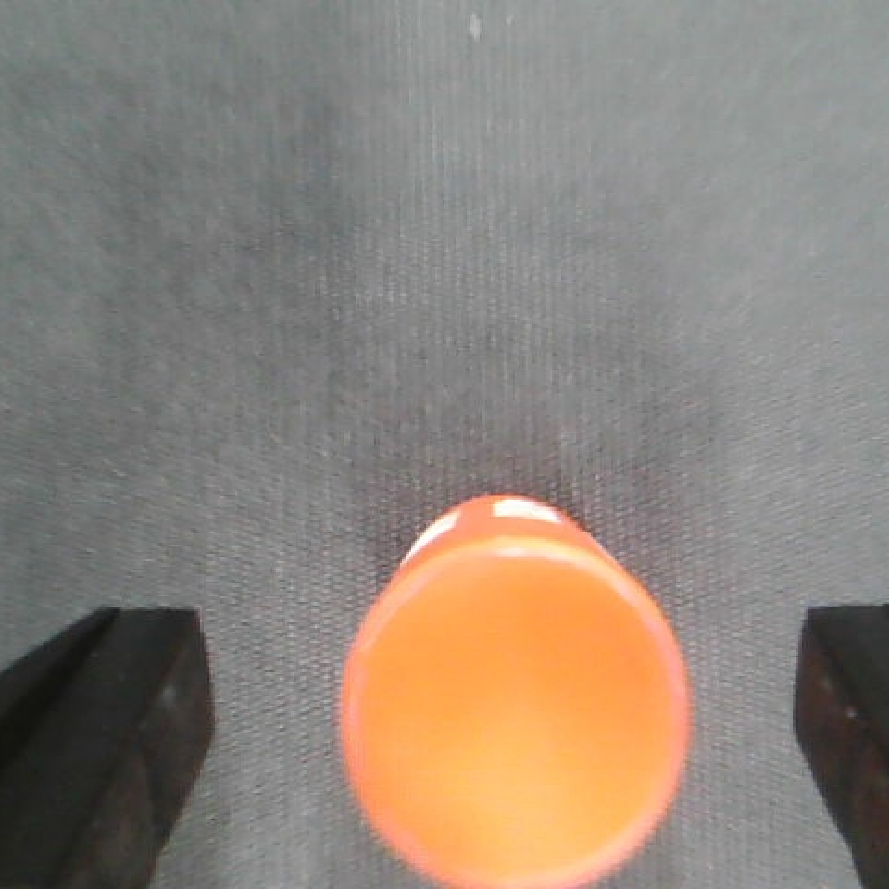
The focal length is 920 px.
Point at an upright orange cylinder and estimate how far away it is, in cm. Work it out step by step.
Location: (517, 732)
Endpoints: (385, 843), (636, 579)
Span in pixels = sqrt((636 - 385)**2 + (843 - 579)**2) = 364 px
Actual span ~ 4.6 cm
Distance = focal length * actual span / span in pixels = 920 * 4.6 / 364 = 11.6 cm
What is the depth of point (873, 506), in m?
0.19
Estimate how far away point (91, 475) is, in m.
0.19
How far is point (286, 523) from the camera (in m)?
0.19
